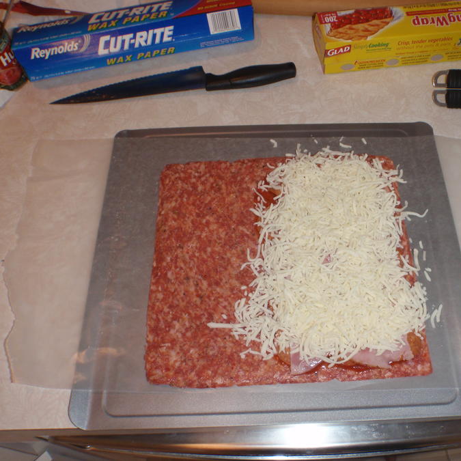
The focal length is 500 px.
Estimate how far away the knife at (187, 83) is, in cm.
67.0
